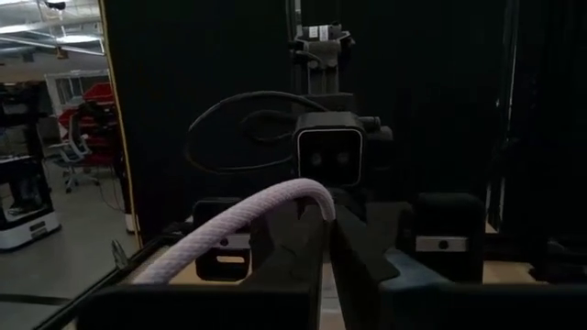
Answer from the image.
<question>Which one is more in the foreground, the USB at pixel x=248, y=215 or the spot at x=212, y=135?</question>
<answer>The USB at pixel x=248, y=215, it seems.</answer>
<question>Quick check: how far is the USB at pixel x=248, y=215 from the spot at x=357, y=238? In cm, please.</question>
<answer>Somewhere around 3.1 centimeters.</answer>
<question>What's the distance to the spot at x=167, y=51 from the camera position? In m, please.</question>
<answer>The camera is 1.195 meters from the spot at x=167, y=51.</answer>
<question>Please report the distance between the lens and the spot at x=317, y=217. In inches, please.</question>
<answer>About 3.7 inches from the camera.</answer>
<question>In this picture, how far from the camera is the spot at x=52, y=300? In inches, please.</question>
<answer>It's roughly 65.5 inches from the lens.</answer>
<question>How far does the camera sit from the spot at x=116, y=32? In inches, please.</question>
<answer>Depth: 47.4 inches.</answer>
